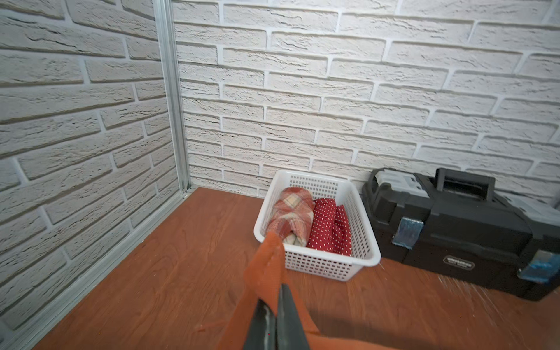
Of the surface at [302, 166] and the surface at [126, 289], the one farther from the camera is the surface at [302, 166].
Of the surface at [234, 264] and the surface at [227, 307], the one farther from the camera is the surface at [234, 264].
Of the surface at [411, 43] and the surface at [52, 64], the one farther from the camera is the surface at [411, 43].
